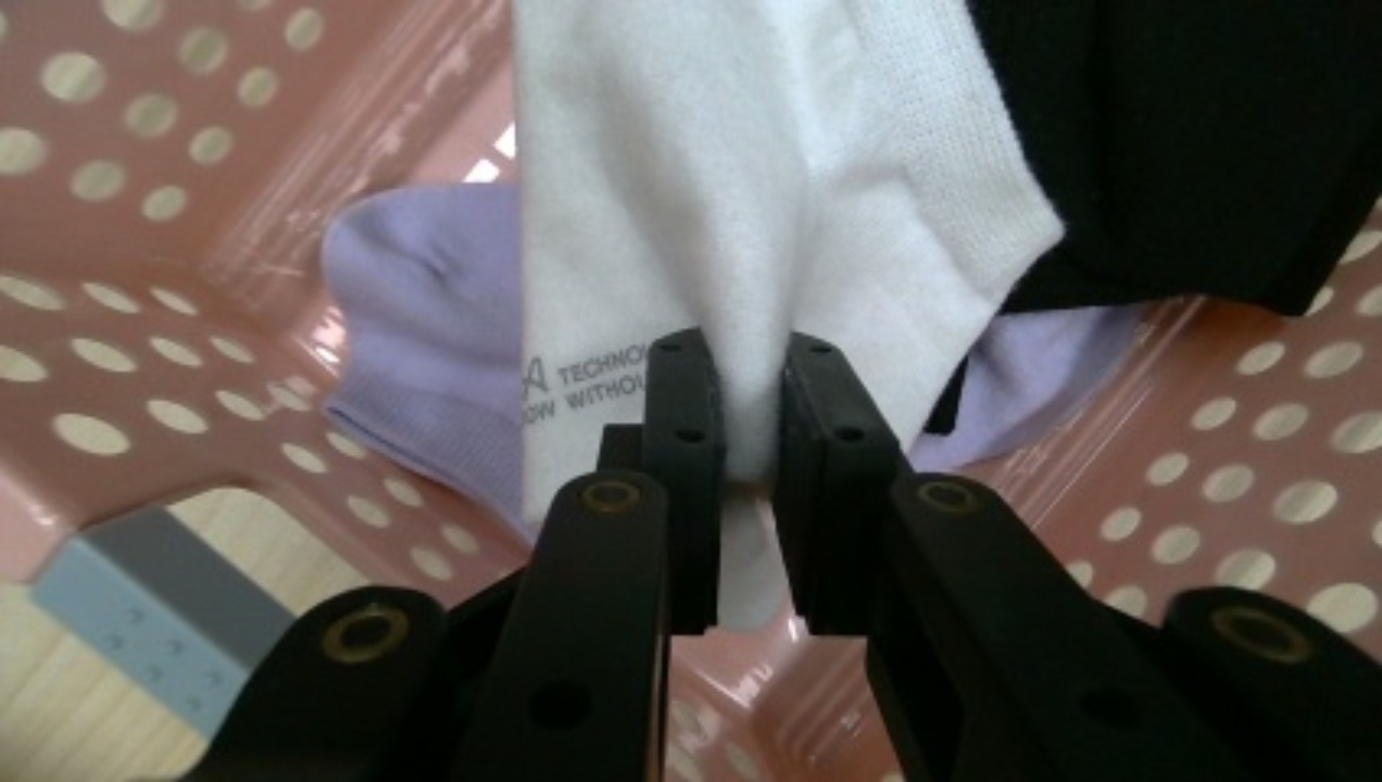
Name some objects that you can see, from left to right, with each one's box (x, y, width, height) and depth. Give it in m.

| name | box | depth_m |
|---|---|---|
| pink plastic basket | [0, 0, 1382, 782] | 0.139 |
| gray plastic block | [33, 508, 260, 228] | 0.085 |
| purple sock | [323, 182, 818, 352] | 0.154 |
| black cloth | [971, 0, 411, 313] | 0.139 |

